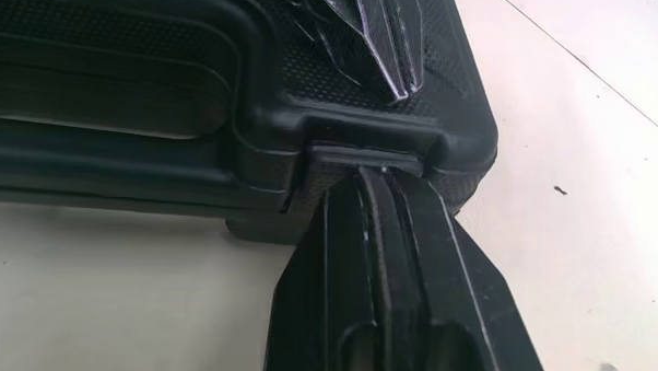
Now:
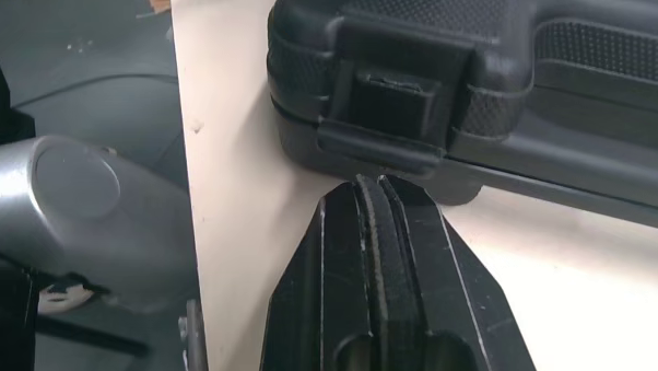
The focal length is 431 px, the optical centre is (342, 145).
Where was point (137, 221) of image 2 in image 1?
out of view
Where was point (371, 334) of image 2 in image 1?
on the gripper
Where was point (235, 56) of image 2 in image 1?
out of view
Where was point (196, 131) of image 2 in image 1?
out of view
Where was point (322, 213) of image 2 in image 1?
on the gripper
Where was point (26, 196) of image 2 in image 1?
out of view
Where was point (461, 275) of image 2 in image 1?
on the gripper
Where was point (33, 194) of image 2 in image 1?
out of view
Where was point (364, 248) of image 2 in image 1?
on the gripper
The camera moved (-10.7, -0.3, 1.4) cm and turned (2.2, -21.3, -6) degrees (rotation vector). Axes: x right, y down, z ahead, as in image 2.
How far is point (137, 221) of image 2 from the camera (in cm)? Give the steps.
Match in image 1: out of view, so can't triangulate
Estimated depth ≈ 29.7 cm
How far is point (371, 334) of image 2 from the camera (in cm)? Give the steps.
Match in image 1: it moves with the camera, so can't triangulate
Estimated depth ≈ 5.5 cm
